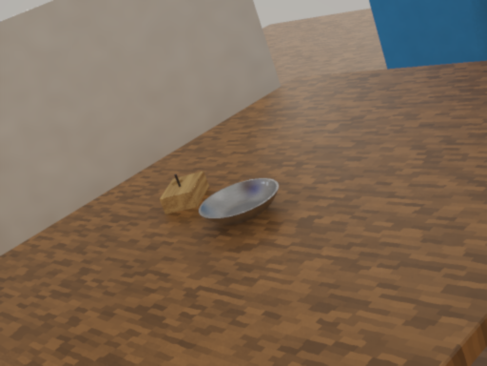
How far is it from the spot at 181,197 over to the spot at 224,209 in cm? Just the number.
10
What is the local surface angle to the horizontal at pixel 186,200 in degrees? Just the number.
90
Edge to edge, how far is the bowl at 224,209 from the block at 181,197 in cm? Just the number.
6
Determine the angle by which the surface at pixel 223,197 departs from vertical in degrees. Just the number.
40
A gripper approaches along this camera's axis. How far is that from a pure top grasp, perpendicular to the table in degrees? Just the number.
70
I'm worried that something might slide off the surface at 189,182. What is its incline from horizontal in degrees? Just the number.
1
